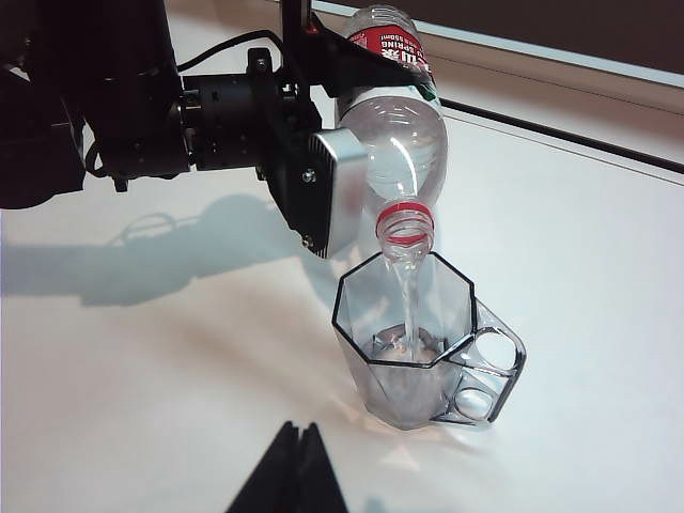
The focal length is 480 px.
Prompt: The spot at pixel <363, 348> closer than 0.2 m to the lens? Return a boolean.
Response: False

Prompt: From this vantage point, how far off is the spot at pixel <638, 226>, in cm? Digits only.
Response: 41.9

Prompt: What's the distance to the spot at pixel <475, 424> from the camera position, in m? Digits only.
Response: 0.321

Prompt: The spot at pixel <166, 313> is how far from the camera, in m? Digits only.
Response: 0.411

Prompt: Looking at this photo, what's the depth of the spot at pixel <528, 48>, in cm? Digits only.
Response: 61.2

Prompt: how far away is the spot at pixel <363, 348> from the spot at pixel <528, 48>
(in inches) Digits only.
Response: 18.7

